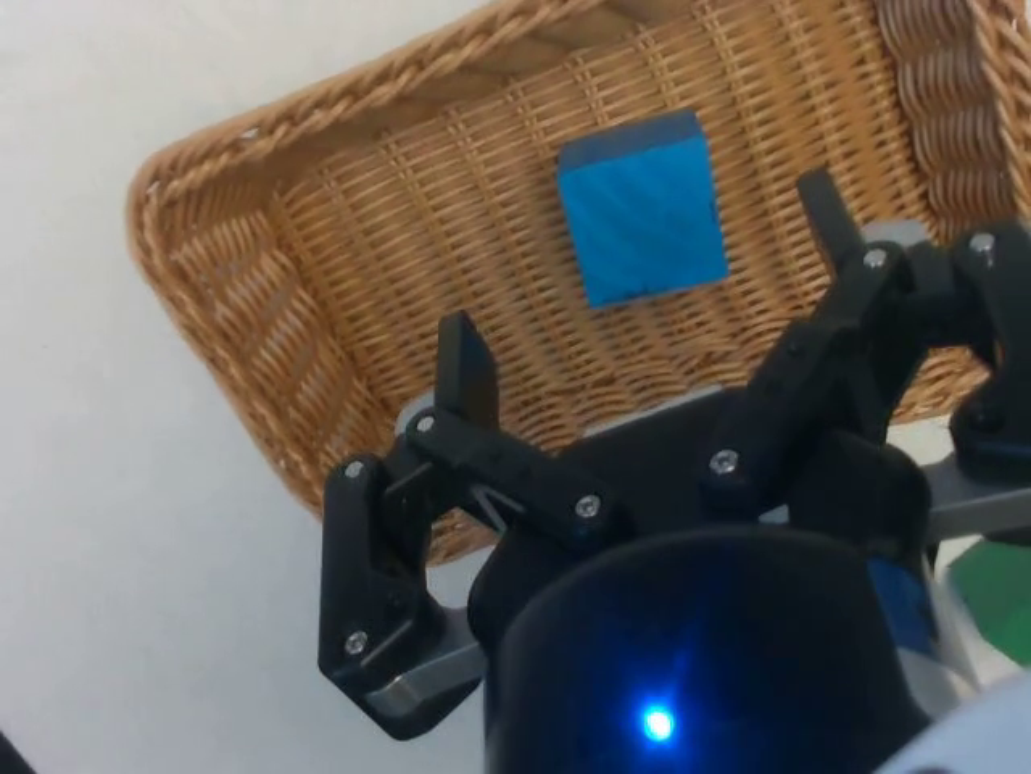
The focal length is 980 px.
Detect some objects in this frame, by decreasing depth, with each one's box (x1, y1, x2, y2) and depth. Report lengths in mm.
- green object: [949, 540, 1031, 666], 443 mm
- brown wicker basket: [129, 0, 1031, 510], 399 mm
- blue cube: [559, 111, 728, 306], 330 mm

